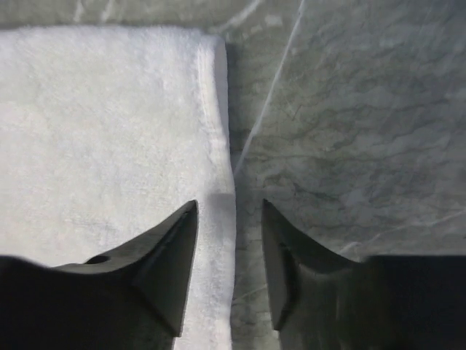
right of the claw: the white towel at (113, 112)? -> no
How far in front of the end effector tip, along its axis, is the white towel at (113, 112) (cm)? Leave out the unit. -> 4.6
